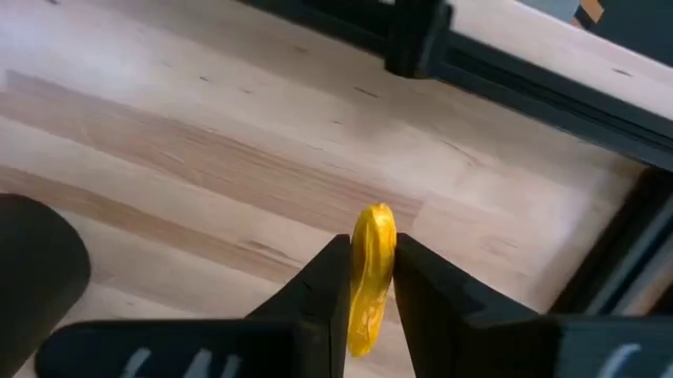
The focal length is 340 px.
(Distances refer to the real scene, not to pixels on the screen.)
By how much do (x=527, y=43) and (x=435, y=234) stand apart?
0.107 meters

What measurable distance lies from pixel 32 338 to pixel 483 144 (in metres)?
0.246

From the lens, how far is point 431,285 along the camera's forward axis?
7.1 cm

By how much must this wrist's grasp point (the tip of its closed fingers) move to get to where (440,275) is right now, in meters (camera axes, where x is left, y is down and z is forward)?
(-0.011, 0.000, -0.034)

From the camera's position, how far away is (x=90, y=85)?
0.176 metres

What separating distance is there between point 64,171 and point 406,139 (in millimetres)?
192

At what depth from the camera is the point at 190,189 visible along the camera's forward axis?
0.192 metres

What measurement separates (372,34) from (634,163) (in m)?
0.153

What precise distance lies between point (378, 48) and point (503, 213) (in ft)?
0.369

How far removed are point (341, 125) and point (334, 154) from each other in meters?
0.016

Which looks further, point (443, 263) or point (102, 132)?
point (102, 132)

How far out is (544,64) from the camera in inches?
6.41

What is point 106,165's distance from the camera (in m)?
0.189

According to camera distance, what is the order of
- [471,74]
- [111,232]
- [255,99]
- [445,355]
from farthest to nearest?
[111,232] > [255,99] > [471,74] > [445,355]

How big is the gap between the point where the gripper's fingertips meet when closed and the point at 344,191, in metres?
0.082

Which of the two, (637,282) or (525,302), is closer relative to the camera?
(637,282)

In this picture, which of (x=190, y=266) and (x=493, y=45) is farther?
(x=190, y=266)

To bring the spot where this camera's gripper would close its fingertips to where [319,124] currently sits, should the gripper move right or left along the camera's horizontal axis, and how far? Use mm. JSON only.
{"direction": "left", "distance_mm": 24}

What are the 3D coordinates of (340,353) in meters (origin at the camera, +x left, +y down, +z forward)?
(0.001, 0.036, 0.075)

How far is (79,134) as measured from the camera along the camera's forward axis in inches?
7.26

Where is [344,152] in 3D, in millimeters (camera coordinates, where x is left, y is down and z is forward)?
(0, -20, 182)

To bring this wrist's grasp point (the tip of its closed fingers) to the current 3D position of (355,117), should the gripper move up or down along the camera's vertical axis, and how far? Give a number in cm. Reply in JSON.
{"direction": "up", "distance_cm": 5.6}

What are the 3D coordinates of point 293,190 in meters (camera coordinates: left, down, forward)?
(0.028, 0.000, 0.190)

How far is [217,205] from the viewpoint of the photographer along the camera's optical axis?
0.194m

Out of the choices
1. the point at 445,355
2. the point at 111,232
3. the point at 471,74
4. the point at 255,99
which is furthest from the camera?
the point at 111,232

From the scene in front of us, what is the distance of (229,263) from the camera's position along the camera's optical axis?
0.206 meters

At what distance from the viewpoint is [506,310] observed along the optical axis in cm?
6.0
